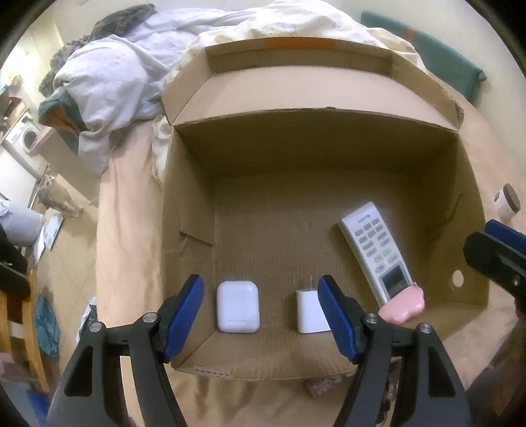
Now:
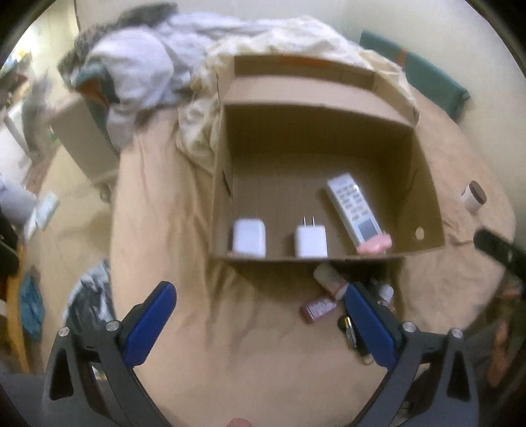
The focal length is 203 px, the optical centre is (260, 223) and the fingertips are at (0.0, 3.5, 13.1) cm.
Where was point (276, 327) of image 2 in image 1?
[272, 404]
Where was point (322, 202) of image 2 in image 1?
[336, 244]
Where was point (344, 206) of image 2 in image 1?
[364, 253]
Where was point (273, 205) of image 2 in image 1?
[269, 254]
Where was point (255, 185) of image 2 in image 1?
[243, 226]
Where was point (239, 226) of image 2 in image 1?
[223, 290]
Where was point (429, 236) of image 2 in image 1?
[470, 283]
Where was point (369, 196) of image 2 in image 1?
[397, 231]
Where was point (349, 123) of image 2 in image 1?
[369, 128]
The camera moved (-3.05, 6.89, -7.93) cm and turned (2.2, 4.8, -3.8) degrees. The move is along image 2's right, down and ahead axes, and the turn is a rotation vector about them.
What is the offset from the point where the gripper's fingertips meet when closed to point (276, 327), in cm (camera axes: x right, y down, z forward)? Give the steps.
Match in image 1: (272, 404)
Lens distortion: too large to triangulate
Depth: about 22.1 cm
Right of the camera: about 1.9 cm
Down from the camera: about 12.6 cm
From the fingertips = (right, down, depth) - fingertips = (1.9, 12.6, 22.1) - (0.0, 3.5, 13.1) = (1.9, 9.1, 9.0) cm
Would the fingertips close on that exact spot? no
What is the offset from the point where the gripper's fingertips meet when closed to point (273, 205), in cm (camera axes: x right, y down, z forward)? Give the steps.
Match in image 1: (269, 254)
Lens distortion: small
Corrected for the turn = (269, 254) rotated by (-2.2, -4.8, 3.8) degrees = (250, 262)
Disparity in y = 262 - 205 = 57 px
Pixels from centre = 262 - 223 = 39 px
Depth = (focal length * move down - pixels from centre * move ahead) / disparity = (203 * 6.89 - 39 * (-7.93)) / 57 = (1398.67 - (-309.27)) / 57 = 1707.94 / 57 = 30.0 cm
Right of the camera = (x - centre x) * depth / focal length = (273 - 260) * 30.0 / 203 = 1.9 cm
Down from the camera = (y - centre y) * depth / focal length = (205 - 223) * 30.0 / 203 = -2.7 cm
From the fingertips = (right, down, depth) - fingertips = (1.9, -2.7, 30.0) - (0.0, 3.5, 13.1) = (1.9, -6.2, 16.9) cm
Would the fingertips close on that exact spot? no
